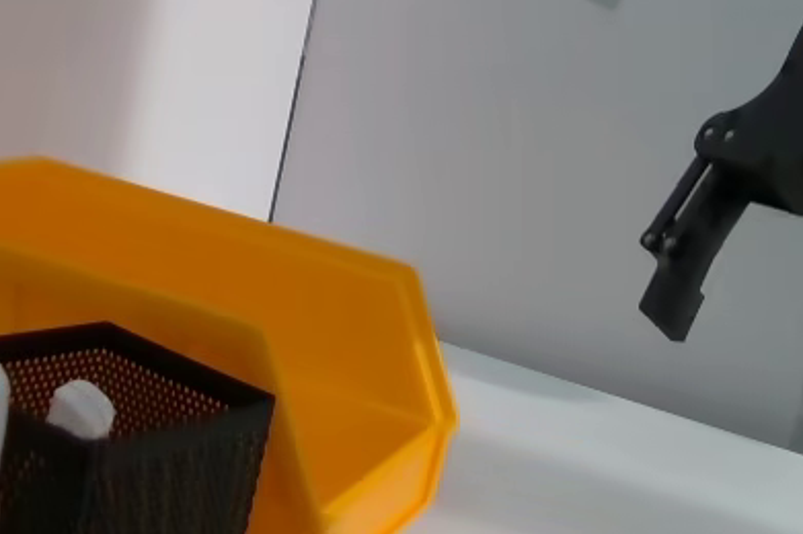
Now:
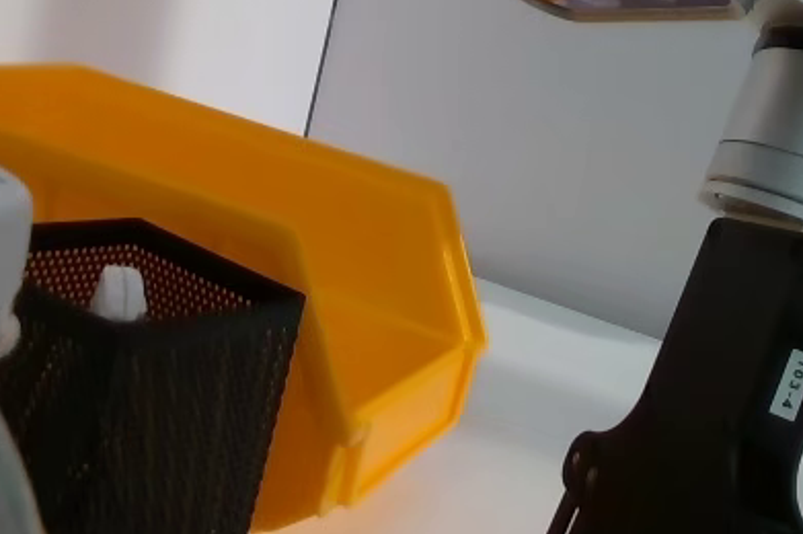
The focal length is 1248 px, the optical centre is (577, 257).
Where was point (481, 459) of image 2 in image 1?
out of view
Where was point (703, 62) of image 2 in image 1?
[663, 126]
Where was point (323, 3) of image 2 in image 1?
[287, 76]
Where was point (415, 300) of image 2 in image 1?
[385, 383]
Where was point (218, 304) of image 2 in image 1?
[188, 407]
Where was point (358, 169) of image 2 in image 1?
[324, 255]
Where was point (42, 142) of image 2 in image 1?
[8, 249]
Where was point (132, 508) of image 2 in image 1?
out of view
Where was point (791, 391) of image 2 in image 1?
moved
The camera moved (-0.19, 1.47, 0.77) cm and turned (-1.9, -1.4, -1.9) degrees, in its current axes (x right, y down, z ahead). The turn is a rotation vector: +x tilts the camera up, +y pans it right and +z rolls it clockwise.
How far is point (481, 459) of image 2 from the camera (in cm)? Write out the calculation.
Same point in image 1: out of view, so can't triangulate
Depth by eye ≈ 56.9 cm
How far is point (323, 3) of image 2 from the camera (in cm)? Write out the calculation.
Same point in image 1: (287, 76)
Lens distortion: small
With the camera's turn undone = (287, 76) rotated by (1.9, 1.4, 1.9) degrees = (324, 26)
Disparity in y = 26 - 3 = 23 px
Pixels from centre = 26 - 257 = -231 px
Depth = (focal length · move down - pixels from centre · move ahead) / disparity = (1248 · 1.47 - (-231) · 0.77) / 23 = (1834.56 - (-177.87)) / 23 = 2012.43 / 23 = 87.5 cm
